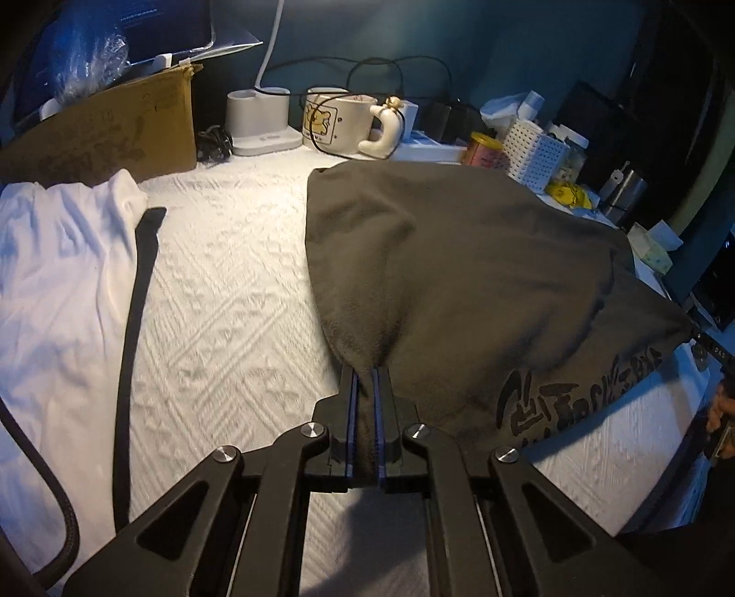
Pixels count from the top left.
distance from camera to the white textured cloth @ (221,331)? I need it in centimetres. 15.8 centimetres
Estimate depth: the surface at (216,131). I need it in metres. 0.282 metres
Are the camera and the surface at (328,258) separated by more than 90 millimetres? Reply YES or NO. YES
